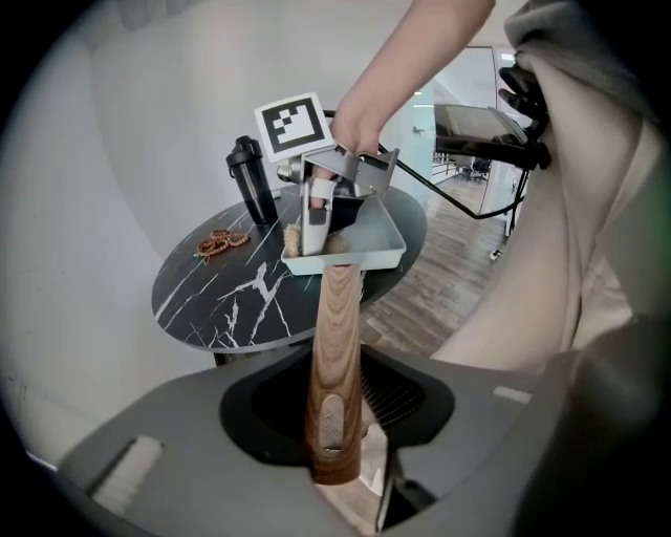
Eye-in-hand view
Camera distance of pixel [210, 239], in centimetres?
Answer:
34.0
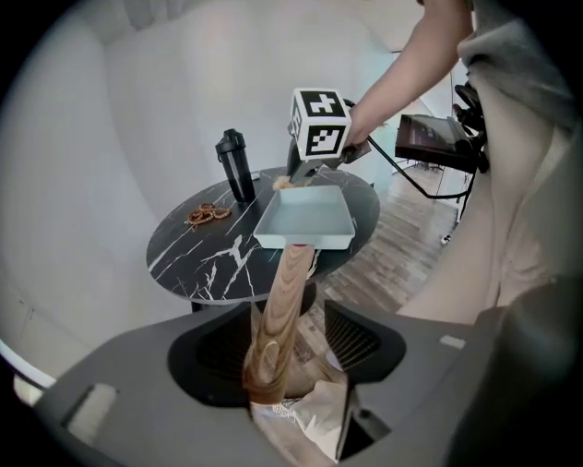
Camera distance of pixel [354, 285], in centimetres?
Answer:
89.0
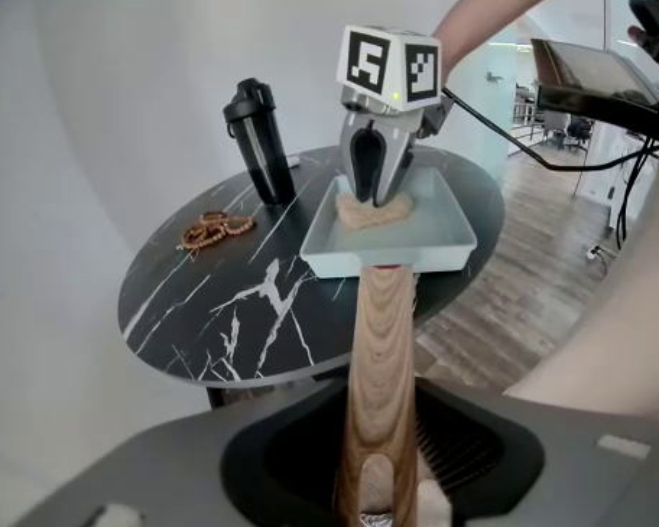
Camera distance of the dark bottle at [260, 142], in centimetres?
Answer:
34.5
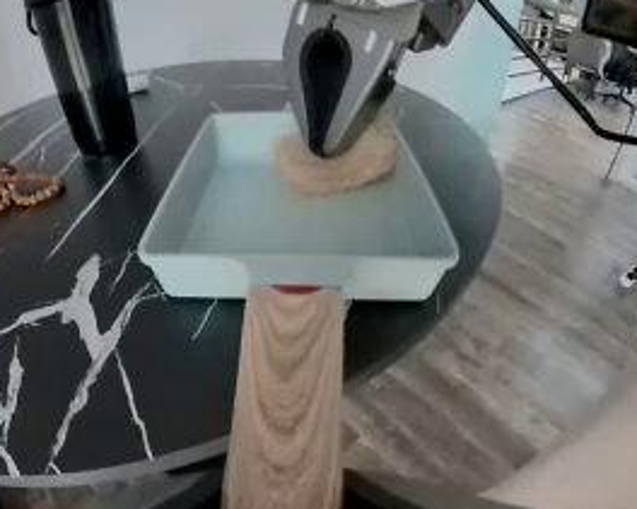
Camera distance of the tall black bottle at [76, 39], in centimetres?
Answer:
26.9
